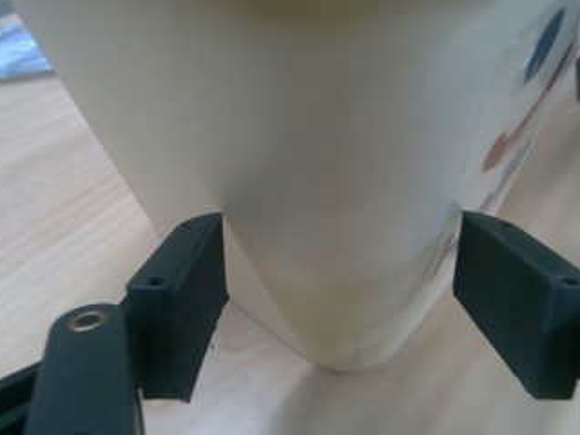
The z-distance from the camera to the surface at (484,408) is 13cm.
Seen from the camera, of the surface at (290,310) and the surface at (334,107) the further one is the surface at (290,310).
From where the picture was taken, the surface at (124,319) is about 6cm away.
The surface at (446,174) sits 8cm from the camera.
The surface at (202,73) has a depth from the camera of 7cm.
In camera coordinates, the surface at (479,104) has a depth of 7cm.
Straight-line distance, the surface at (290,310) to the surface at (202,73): 7cm.
